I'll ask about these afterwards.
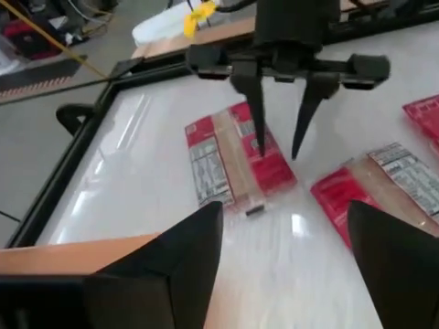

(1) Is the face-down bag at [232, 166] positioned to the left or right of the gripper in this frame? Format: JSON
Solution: {"value": "left"}
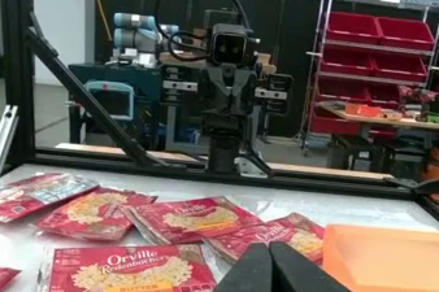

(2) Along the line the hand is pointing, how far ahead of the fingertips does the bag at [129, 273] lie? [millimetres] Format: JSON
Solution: {"value_mm": 260}
